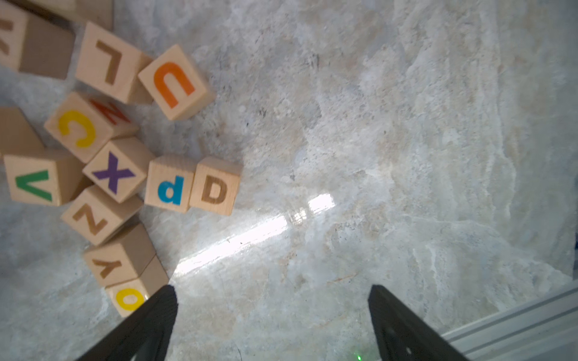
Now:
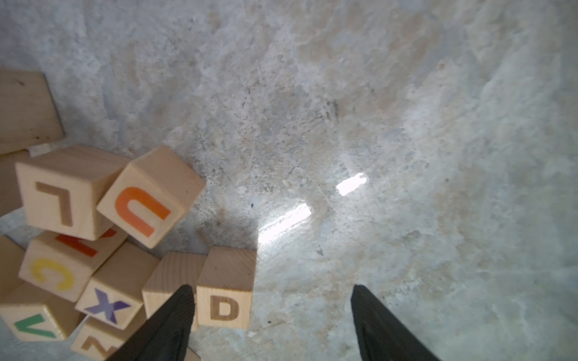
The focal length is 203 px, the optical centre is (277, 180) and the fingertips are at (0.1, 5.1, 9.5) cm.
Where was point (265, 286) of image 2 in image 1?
[244, 203]
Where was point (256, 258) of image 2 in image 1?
[242, 171]
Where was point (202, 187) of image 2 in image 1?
[213, 99]
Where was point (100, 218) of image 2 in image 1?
[137, 86]
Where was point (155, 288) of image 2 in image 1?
[161, 163]
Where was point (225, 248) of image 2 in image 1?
[219, 158]
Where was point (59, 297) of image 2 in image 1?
[72, 155]
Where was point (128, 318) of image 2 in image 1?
[128, 190]
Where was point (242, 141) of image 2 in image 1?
[250, 68]
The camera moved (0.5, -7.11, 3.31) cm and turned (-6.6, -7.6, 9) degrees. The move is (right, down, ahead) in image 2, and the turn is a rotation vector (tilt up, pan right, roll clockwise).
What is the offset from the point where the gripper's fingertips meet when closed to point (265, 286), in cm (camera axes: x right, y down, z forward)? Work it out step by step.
Match in image 1: (244, 203)
Lens distortion: small
With the camera's turn undone = (244, 203) rotated by (6.6, 7.6, -9) degrees = (273, 182)
Disparity in y = 182 − 286 = -104 px
Pixels from centre = 182 − 180 = 2 px
Depth = (focal length × move down − pixels from centre × move ahead) / disparity = (203 × (-7.11) − 2 × 3.31) / (-104) = (-1443.33 − 6.62) / (-104) = -1449.95 / (-104) = 13.9 cm
Right of the camera ≈ -0.9 cm
Down from the camera ≈ 6.8 cm
Offset = (right, down, depth) − fingertips = (-0.9, 6.8, 13.9) − (0.1, 5.1, 9.5) = (-1.0, 1.7, 4.4) cm
Between the fingers? no
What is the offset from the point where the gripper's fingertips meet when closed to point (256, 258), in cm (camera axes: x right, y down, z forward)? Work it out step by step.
Match in image 1: (242, 171)
Lens distortion: small
With the camera's turn undone = (242, 171) rotated by (6.6, 7.6, -9) degrees = (266, 151)
Disparity in y = 151 − 258 = -107 px
Pixels from centre = 151 − 180 = -29 px
Depth = (focal length × move down − pixels from centre × move ahead) / disparity = (203 × (-7.11) − (-29) × 3.31) / (-107) = (-1443.33 − (-95.99)) / (-107) = -1347.34 / (-107) = 12.6 cm
Right of the camera ≈ -1.3 cm
Down from the camera ≈ 4.5 cm
Offset = (right, down, depth) − fingertips = (-1.3, 4.5, 12.6) − (0.1, 5.1, 9.5) = (-1.4, -0.6, 3.1) cm
Between the fingers? no
